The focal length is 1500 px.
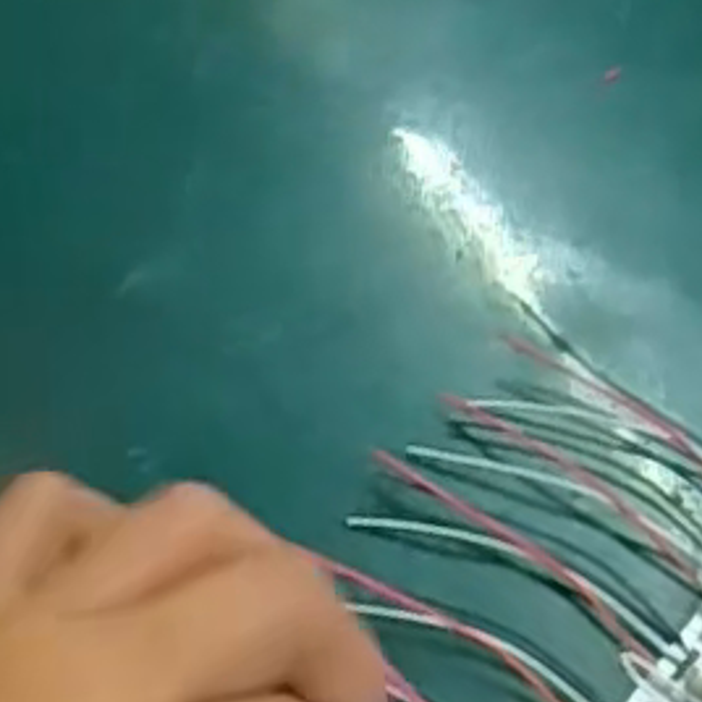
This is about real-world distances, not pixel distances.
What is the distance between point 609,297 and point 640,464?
0.052 metres

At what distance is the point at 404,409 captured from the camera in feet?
1.206

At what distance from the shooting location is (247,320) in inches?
15.51

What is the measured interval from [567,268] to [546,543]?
8.2 centimetres

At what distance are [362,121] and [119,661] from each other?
233 millimetres

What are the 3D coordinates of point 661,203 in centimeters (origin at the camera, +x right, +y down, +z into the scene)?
(8.4, -4.0, 40.6)

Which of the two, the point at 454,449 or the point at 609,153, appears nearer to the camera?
the point at 454,449

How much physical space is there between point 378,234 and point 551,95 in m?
0.075

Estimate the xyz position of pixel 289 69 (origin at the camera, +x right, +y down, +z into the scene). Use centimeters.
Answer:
(-1.9, -8.7, 46.2)

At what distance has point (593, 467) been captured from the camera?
0.353m

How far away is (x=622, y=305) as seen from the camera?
384 millimetres

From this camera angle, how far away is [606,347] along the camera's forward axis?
37.4 centimetres

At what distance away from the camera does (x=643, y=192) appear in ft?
1.341

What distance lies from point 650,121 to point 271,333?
0.129 metres

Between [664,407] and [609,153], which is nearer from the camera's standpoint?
[664,407]

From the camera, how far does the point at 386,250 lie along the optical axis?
398 mm

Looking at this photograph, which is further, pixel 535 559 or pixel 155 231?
pixel 155 231

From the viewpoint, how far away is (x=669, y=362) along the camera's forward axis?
14.57 inches

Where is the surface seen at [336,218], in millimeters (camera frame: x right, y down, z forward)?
(-4, -36, 410)

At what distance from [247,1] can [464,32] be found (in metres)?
0.077

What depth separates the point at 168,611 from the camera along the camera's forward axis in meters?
0.245
